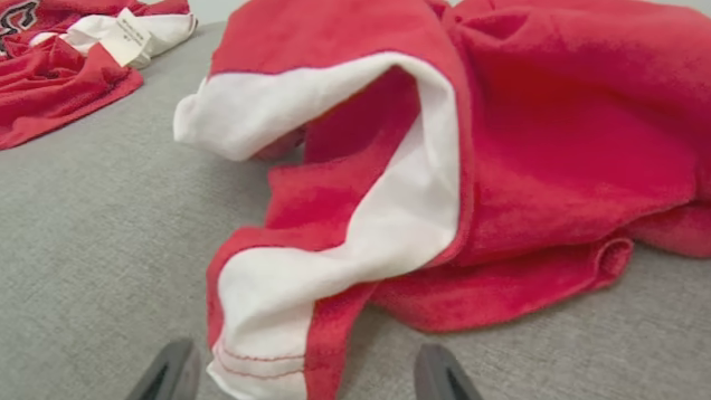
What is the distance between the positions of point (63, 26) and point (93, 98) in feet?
0.32

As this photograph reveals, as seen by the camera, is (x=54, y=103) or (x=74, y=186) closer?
(x=74, y=186)

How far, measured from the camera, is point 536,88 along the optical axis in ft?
0.51

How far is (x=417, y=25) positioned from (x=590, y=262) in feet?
0.26

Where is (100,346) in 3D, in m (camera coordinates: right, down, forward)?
(-0.087, 0.050, 0.175)

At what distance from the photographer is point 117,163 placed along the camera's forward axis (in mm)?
277

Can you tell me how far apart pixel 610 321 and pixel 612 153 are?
0.05 meters

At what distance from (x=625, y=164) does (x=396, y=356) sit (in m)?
0.08

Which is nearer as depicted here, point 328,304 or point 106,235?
point 328,304

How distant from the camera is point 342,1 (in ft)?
0.53

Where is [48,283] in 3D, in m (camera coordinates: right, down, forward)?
(-0.123, 0.033, 0.208)

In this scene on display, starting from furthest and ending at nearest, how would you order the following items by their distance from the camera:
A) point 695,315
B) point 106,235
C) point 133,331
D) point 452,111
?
point 106,235 > point 133,331 > point 695,315 > point 452,111

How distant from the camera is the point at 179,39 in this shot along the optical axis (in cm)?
46.3

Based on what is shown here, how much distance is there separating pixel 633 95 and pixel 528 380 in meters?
0.08

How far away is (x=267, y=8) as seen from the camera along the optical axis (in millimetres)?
179

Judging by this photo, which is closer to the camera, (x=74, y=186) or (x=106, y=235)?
(x=106, y=235)

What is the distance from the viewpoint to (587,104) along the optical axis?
0.15 metres

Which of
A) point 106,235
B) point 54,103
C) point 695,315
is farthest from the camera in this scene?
point 54,103

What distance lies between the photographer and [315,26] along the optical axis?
0.16 meters

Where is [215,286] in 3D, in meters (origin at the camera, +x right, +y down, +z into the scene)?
(-0.041, 0.025, 0.154)

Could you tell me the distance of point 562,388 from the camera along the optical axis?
14.0 cm

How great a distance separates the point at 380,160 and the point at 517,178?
0.126 feet

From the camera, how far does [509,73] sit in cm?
15.5
